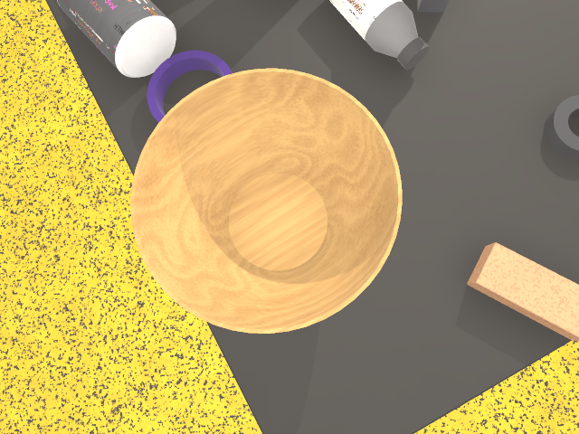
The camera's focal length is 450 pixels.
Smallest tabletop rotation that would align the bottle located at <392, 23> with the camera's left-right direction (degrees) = 54
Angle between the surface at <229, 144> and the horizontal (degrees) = 63
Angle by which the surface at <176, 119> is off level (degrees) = 77
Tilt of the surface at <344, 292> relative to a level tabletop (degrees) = 73
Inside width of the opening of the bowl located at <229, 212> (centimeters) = 20
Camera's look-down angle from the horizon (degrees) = 78
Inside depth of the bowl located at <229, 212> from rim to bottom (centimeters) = 11
